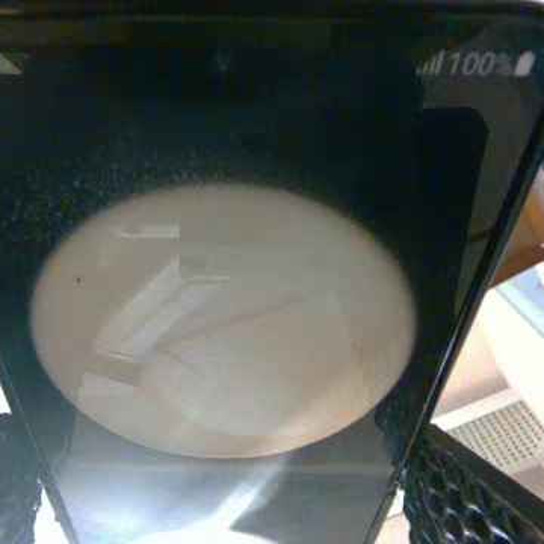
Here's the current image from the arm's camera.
Before grasping the phone located at (227, 345), what lateral and vertical alignment move is needed (mm)? Use signs: + is left and up.
=> [-1, +29]
How far does the phone located at (227, 345) lie from the point of view of this shot (mm)?
=> 76
